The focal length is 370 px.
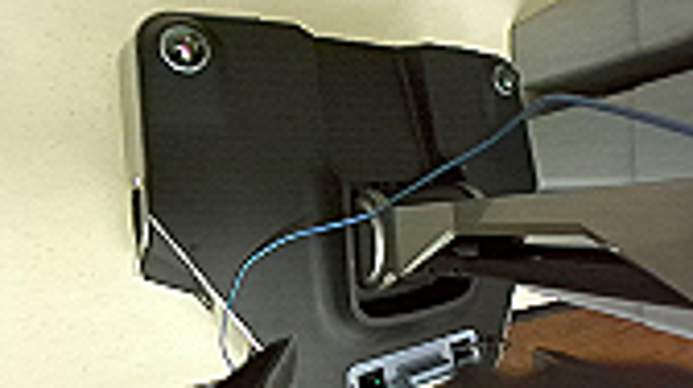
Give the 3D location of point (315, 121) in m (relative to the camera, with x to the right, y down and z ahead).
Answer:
(-0.040, -0.096, 0.497)

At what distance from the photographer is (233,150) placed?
0.451m

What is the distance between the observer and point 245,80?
0.471 m

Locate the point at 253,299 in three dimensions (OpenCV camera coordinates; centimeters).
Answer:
(-10.7, 12.2, 43.2)

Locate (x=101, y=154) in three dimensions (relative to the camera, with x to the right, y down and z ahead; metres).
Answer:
(-0.419, -0.067, 0.640)

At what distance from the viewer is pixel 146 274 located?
47.1 cm

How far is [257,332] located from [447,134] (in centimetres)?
40.9

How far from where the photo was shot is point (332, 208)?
47.1 cm

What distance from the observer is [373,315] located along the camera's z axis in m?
0.471

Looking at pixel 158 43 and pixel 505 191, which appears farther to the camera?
pixel 505 191

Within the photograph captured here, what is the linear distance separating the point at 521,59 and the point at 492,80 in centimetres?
51.0

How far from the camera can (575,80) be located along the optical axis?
97.8 centimetres

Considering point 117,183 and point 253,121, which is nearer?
point 253,121

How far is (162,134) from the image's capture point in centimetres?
42.3

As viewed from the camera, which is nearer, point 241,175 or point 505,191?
point 241,175

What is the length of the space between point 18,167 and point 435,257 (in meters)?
0.654

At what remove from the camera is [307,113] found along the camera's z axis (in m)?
0.495

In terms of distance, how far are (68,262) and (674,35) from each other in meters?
1.225

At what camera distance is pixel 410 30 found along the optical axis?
0.942 m

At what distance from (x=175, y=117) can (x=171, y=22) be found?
11.2cm

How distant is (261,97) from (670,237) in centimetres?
41.9
